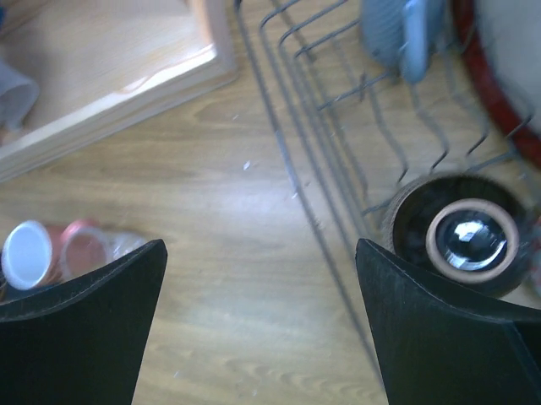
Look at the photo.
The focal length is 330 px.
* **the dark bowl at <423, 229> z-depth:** 23.6 centimetres.
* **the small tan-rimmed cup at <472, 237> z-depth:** 21.9 centimetres.
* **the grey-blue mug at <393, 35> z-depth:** 25.8 centimetres.
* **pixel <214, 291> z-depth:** 37.3 centimetres.
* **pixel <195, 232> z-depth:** 38.5 centimetres.
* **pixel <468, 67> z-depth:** 28.4 centimetres.
